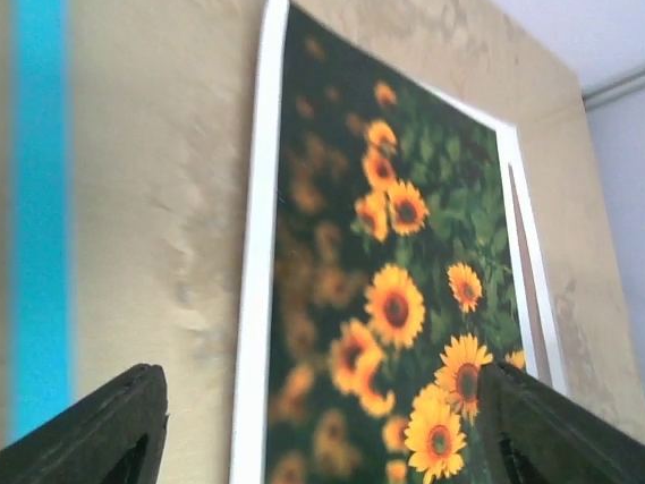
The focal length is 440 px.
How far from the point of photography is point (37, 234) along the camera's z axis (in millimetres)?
173

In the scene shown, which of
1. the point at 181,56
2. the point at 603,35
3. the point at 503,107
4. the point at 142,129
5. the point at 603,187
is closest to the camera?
the point at 142,129

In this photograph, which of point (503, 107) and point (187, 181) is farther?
point (503, 107)

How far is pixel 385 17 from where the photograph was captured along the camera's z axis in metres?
0.389

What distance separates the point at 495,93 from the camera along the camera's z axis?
494mm

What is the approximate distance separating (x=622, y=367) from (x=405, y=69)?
44.9 cm

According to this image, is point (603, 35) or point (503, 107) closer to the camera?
point (503, 107)

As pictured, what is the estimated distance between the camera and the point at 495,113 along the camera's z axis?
1.576ft

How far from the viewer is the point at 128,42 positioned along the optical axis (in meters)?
0.230

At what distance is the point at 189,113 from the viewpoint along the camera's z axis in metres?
0.244

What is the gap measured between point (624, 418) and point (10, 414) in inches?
23.72

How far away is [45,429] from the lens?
66 mm

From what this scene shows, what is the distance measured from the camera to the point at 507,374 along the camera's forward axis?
8.9 centimetres

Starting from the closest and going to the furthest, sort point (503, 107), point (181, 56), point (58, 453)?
point (58, 453) < point (181, 56) < point (503, 107)

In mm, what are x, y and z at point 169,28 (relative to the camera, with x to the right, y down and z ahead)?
(-88, -122, 248)

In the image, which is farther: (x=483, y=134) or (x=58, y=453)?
(x=483, y=134)

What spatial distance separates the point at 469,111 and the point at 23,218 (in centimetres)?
39.4

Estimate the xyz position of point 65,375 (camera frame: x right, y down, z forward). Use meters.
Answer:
(-0.100, 0.052, 0.171)

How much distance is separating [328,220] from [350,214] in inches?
0.82

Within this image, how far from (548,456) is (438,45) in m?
0.436

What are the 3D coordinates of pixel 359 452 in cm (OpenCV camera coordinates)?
(2.2, 12.4, 26.1)

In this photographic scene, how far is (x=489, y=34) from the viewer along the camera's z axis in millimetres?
521

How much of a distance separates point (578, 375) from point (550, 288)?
9.5cm
